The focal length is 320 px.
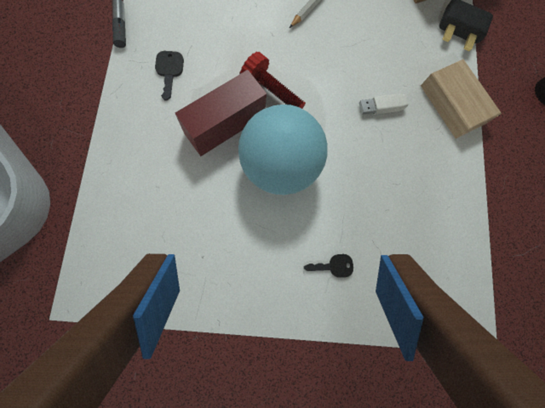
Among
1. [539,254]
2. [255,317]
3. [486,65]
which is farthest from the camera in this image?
[486,65]

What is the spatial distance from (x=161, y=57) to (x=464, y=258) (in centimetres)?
31.4

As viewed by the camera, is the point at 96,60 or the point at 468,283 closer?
the point at 468,283

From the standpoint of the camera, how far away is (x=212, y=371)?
236mm

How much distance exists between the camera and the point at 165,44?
0.967 feet

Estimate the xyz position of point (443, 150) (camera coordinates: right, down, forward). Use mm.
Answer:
(153, -48, 289)

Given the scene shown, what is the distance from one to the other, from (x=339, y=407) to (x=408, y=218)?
0.156 metres

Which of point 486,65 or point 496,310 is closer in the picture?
point 496,310

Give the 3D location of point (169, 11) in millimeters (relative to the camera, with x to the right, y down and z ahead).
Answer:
(-96, -181, 303)

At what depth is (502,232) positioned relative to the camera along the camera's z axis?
0.276 metres

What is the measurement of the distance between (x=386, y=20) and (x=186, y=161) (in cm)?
23.8

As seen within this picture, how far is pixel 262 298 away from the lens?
0.821 feet

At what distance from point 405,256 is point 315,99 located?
218 mm

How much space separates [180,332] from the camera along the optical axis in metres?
0.241

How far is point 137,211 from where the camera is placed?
0.259 meters

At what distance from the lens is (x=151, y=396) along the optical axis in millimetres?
230

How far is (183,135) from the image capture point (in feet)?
0.906
